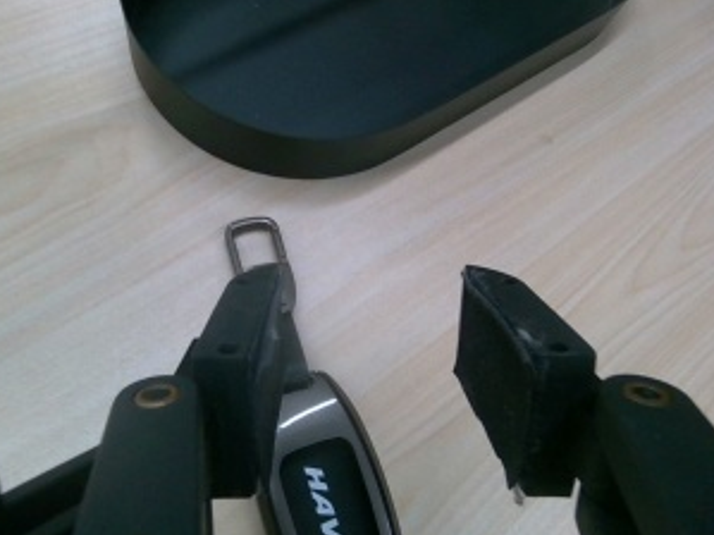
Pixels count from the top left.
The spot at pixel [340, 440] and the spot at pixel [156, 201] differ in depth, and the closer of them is the spot at pixel [340, 440].
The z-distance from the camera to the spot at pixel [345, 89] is 24 centimetres.
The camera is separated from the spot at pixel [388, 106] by 24 centimetres.
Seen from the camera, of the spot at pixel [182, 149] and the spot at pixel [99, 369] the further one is the spot at pixel [182, 149].
